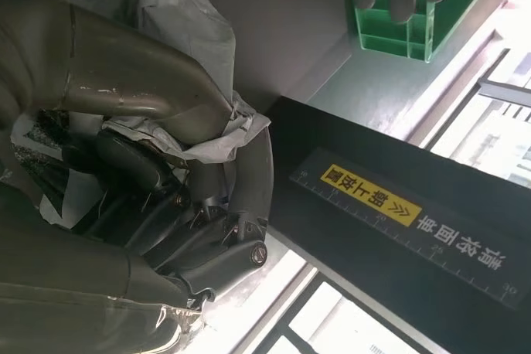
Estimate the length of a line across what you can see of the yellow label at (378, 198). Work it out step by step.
True span ≈ 8.1 cm
Endpoints: (325, 172), (415, 217)
Span in pixels = sqrt((415 - 325)^2 + (217 - 172)^2) = 101 px
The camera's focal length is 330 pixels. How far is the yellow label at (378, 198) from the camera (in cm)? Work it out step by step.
Depth = focal length * true span / span in pixels = 330 * 8.1 / 101 = 26.5 cm
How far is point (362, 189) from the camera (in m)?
0.277
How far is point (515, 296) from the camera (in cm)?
20.8
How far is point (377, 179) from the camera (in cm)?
27.5
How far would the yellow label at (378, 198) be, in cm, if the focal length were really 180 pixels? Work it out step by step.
Depth = focal length * true span / span in pixels = 180 * 8.1 / 101 = 14.4 cm
